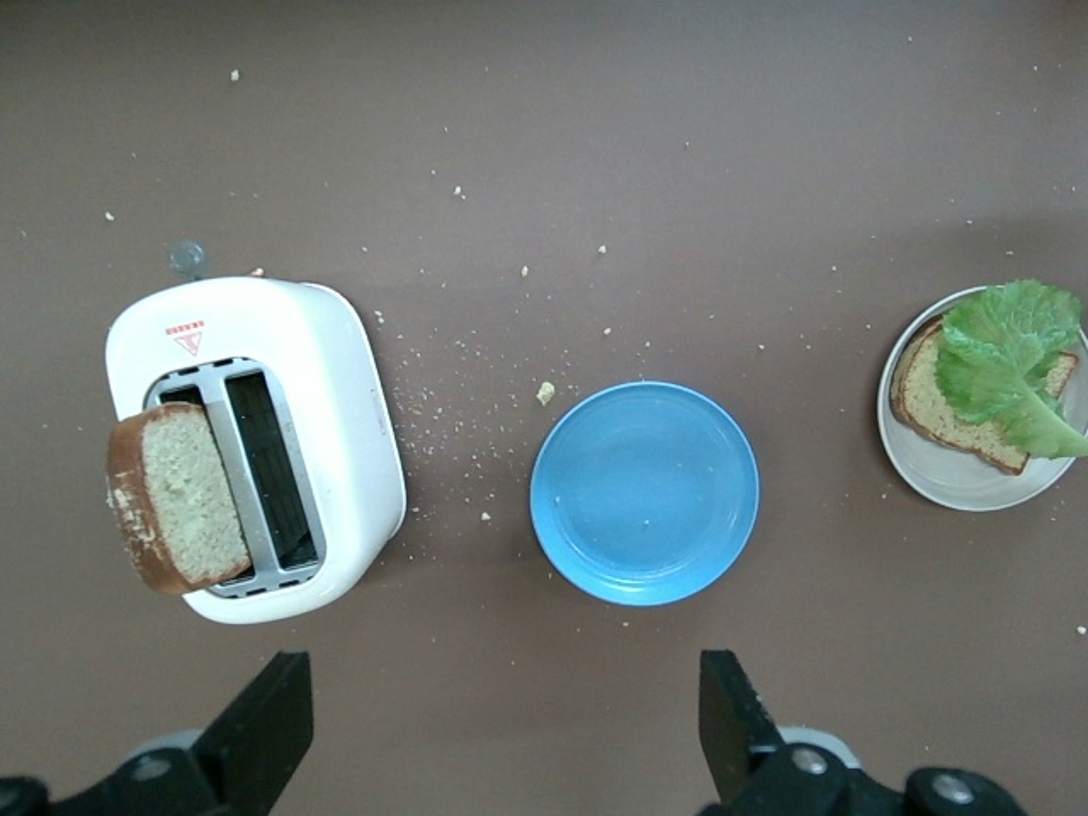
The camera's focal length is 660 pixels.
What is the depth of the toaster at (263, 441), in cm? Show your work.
Physical size ≈ 21.5 cm
Edges: (209, 279), (318, 606)
Size in the image = √((318 - 209)² + (606 - 279)²) = 345 px
Distance from the camera = focal length × physical size / size in the image = 660 × 21.5 / 345 = 41.1 cm
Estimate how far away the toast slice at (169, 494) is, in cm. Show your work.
Physical size ≈ 9.8 cm
Edges: (142, 413), (200, 587)
Size in the image = √((200 - 142)² + (587 - 413)²) = 183 px
Distance from the camera = focal length × physical size / size in the image = 660 × 9.8 / 183 = 35.3 cm
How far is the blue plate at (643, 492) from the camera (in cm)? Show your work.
Physical size ≈ 19.8 cm
Edges: (531, 493), (759, 493)
Size in the image = 759 - 531 = 228 px
Distance from the camera = focal length × physical size / size in the image = 660 × 19.8 / 228 = 57.3 cm
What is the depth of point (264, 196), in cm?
54.2
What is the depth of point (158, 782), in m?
0.100
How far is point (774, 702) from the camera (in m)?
0.620
